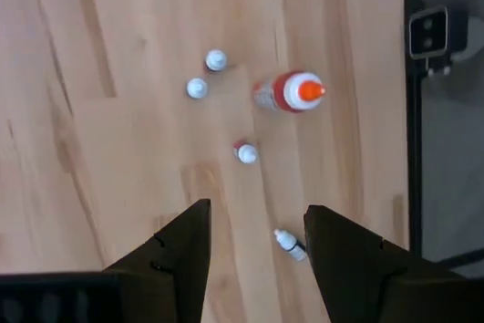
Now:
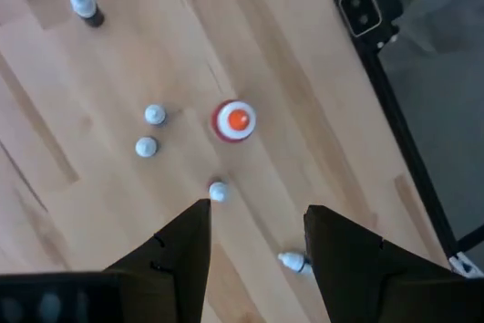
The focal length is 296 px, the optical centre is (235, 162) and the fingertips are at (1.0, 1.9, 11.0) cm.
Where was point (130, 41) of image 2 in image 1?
out of view
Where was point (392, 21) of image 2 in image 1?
[452, 53]
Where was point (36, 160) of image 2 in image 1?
[80, 63]
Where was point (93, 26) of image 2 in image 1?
out of view
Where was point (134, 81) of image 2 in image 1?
[202, 21]
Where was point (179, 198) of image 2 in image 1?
[206, 147]
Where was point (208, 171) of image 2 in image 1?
[241, 131]
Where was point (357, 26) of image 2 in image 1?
[418, 47]
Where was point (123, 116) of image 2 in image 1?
[180, 51]
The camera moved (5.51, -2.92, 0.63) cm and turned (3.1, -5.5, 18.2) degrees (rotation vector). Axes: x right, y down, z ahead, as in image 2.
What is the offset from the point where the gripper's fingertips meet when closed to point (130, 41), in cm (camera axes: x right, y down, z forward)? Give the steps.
In image 1: out of view, so can't triangulate
Estimated depth ≈ 28.6 cm
Right of the camera = (x - centre x) * depth / focal length = (130 - 235) * 28.6 / 296 = -10.1 cm
Down from the camera = (y - centre y) * depth / focal length = (41 - 162) * 28.6 / 296 = -11.7 cm
Offset = (right, down, depth) - fingertips = (-10.1, -11.7, 28.6) - (1.0, 1.9, 11.0) = (-11.1, -13.6, 17.6) cm
Between the fingers? no
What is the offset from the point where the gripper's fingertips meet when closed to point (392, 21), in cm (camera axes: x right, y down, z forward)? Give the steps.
In image 1: (452, 53)
Lens distortion: small
With the camera's turn undone = (452, 53) rotated by (-3.1, 5.5, -18.2) degrees = (446, -6)
Disparity in x = 446 - 392 = 54 px
Pixels from centre = 446 - 235 = 211 px
Depth = (focal length * move right - pixels from centre * move ahead) / disparity = (296 * 5.51 - 211 * 0.63) / 54 = (1630.96 - 132.93) / 54 = 1498.03 / 54 = 27.7 cm
Right of the camera ≈ 14.9 cm
Down from the camera ≈ -13.4 cm
Offset = (right, down, depth) - fingertips = (14.9, -13.4, 27.7) - (1.0, 1.9, 11.0) = (13.9, -15.3, 16.7) cm
Between the fingers? no
